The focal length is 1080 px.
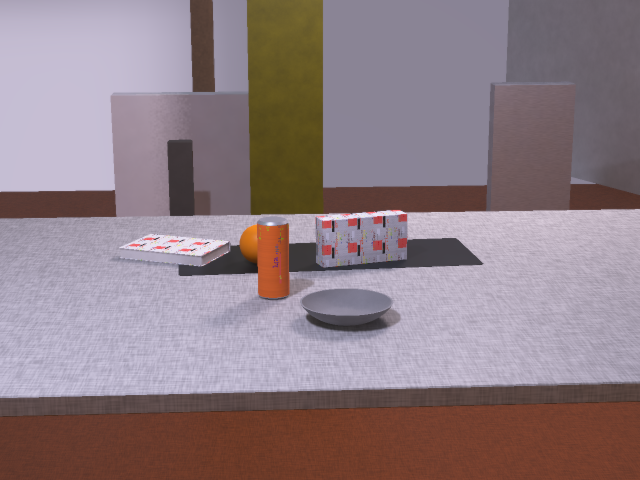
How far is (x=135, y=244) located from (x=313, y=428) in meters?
1.160

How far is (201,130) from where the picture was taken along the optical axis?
13.201ft

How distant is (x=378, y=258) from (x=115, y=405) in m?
0.761

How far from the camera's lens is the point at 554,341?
1616 mm

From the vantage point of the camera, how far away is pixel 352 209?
5960 mm

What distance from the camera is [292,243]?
2.206 meters

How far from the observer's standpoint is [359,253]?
6.693 feet

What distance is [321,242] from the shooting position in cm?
201.7

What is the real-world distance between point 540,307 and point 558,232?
549 millimetres

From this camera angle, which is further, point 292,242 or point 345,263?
point 292,242

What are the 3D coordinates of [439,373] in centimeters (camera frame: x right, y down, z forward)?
(16.4, 18.3, 148.8)

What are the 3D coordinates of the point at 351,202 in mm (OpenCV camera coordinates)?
(179, -213, 6143)

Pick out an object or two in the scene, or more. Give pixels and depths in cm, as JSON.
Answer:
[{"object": "box", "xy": [361, 238], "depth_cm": 203.4}, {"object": "book", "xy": [175, 250], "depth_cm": 206.9}]

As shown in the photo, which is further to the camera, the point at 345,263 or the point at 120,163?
the point at 120,163

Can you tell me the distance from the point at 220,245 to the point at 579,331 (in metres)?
0.751

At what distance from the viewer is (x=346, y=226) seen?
2.018 m

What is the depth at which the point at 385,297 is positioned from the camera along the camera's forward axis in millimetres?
1745

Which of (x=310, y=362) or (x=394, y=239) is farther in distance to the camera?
(x=394, y=239)
